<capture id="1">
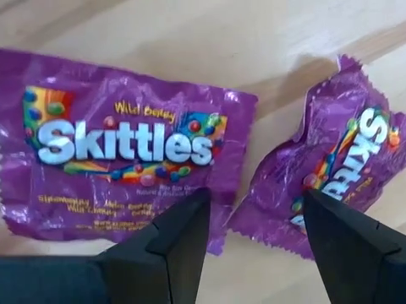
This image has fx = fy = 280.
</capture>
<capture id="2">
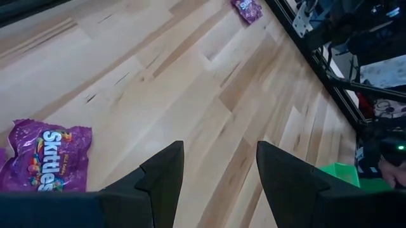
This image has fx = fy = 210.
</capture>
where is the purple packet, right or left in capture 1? Left
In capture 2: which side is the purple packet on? Left
